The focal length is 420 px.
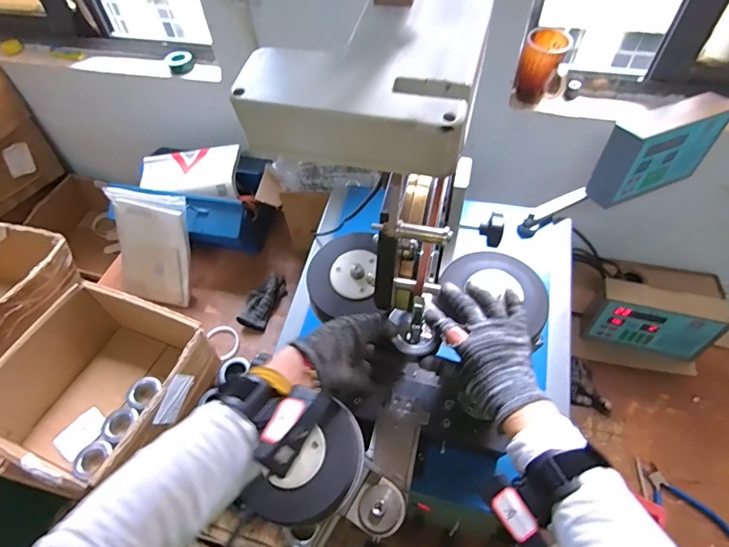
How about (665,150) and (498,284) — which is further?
(665,150)

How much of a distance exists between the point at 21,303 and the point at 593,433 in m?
1.200

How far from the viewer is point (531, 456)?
1.197 ft

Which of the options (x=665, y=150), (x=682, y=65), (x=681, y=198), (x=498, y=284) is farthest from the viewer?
(x=681, y=198)

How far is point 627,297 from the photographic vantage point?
0.824 metres

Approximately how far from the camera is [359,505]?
50.0 centimetres

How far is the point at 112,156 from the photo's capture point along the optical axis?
4.311ft

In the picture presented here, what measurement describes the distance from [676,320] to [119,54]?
1.419 meters

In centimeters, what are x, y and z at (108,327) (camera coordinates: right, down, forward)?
(-57.9, 12.1, 94.4)

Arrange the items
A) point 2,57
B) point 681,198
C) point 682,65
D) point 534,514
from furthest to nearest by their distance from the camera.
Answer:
point 2,57 > point 681,198 > point 682,65 > point 534,514

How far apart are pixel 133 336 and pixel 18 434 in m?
0.269

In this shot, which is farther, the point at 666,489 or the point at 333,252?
the point at 666,489

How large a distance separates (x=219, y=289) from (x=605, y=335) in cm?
93.6

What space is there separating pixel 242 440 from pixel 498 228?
0.515 meters

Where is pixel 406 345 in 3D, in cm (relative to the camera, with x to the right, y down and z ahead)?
(5.0, 8.4, 48.9)

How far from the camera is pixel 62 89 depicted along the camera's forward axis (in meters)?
1.108

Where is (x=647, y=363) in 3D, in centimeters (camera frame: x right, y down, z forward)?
(60.8, 19.3, 89.6)

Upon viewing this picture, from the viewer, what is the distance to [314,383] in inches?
15.89

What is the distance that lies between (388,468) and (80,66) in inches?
47.01

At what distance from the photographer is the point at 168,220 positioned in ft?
3.173

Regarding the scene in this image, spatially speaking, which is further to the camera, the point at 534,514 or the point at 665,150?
the point at 665,150

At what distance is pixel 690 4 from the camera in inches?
28.50

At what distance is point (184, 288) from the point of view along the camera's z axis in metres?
1.020
